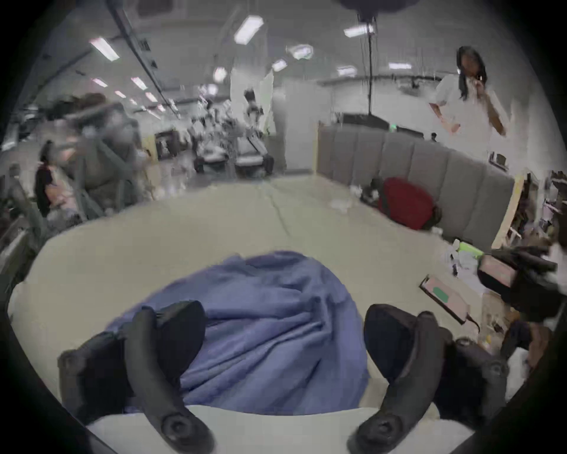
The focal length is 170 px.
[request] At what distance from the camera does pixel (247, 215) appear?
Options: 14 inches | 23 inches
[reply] 23 inches
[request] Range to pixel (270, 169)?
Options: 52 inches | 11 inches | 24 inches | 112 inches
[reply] 112 inches
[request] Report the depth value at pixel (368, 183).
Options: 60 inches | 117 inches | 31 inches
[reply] 31 inches
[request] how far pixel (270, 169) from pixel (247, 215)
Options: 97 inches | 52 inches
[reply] 97 inches
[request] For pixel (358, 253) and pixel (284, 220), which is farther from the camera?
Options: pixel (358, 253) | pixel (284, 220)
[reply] pixel (284, 220)
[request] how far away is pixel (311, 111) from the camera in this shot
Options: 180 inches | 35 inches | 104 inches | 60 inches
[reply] 104 inches
